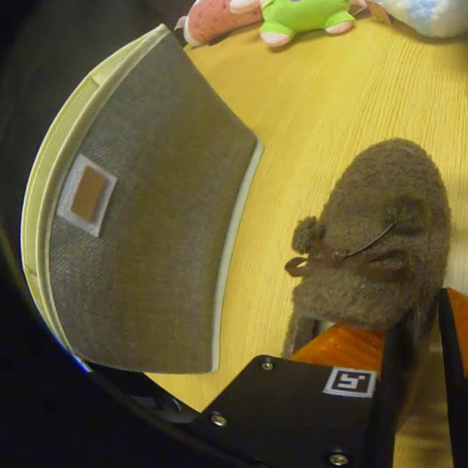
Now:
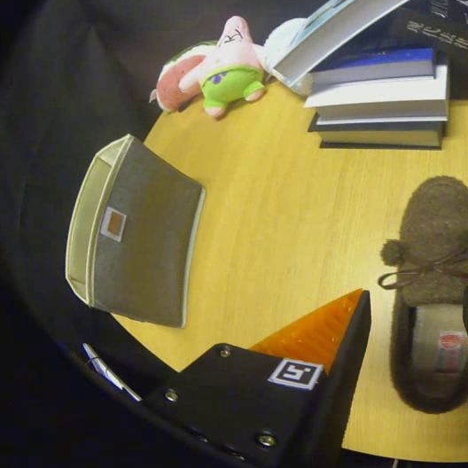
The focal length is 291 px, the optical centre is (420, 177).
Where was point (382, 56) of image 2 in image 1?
out of view
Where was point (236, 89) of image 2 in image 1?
[320, 12]
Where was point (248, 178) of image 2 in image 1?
[345, 128]
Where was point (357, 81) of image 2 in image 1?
out of view
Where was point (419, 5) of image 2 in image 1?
out of view
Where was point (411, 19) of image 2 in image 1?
out of view
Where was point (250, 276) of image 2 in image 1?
hidden
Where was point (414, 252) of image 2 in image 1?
out of view
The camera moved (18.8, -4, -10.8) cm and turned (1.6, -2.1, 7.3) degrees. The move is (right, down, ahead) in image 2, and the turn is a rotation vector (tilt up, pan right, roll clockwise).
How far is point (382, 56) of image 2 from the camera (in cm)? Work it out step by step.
Match in image 1: out of view, so can't triangulate
Depth by eye ≈ 29.8 cm
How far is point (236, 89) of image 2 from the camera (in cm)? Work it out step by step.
Match in image 1: (320, 12)
Lens distortion: too large to triangulate
Depth by eye ≈ 44.4 cm
